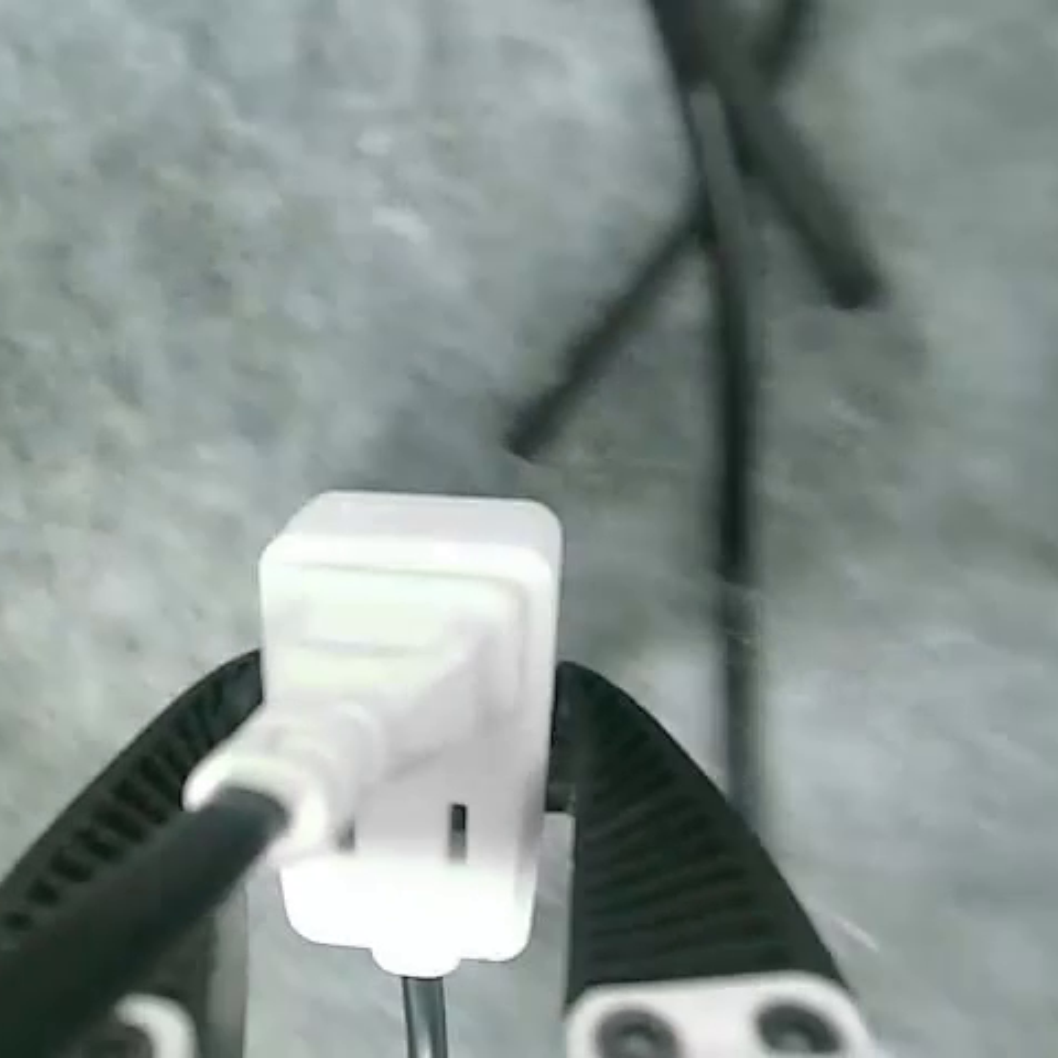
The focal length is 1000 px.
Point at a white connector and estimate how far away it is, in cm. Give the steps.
Location: (371, 843)
Edges: (354, 947), (386, 494)
Size in the image = sqrt((386 - 354)^2 + (947 - 494)^2) = 454 px
Real size: about 5.6 cm
Distance from the camera = focal length * real size / size in the image = 1000 * 5.6 / 454 = 12.3 cm
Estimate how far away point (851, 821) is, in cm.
15.3
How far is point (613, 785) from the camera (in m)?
0.104
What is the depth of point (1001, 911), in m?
0.159
